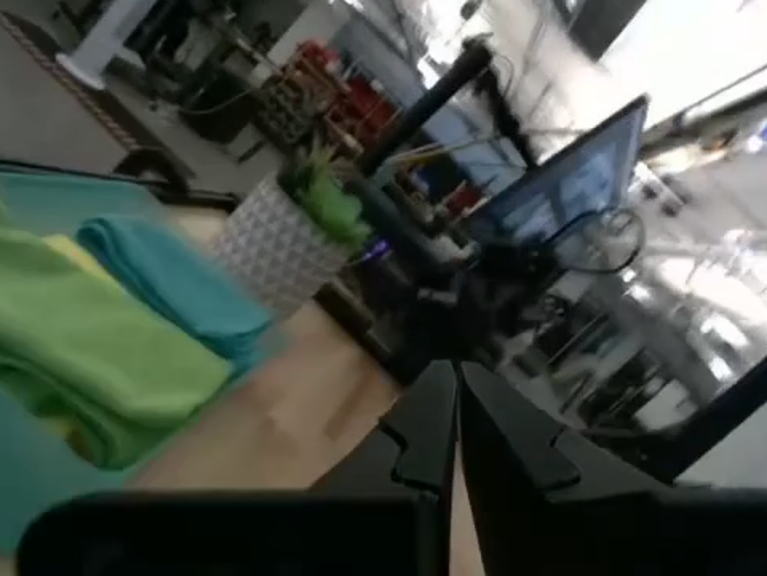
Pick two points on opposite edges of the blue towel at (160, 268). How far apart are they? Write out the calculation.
True size ≈ 14.7 cm
Edges: (93, 218), (258, 341)
Size in the image = √((258 - 93)² + (341 - 218)²) = 206 px
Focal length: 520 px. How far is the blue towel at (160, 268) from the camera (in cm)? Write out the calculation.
Depth = focal length × true size / size in the image = 520 × 14.7 / 206 = 37.1 cm
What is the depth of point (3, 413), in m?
0.214
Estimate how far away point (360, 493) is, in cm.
3.5
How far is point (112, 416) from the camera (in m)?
0.251
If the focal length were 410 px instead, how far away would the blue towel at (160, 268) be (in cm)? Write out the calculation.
Depth = focal length × true size / size in the image = 410 × 14.7 / 206 = 29.3 cm
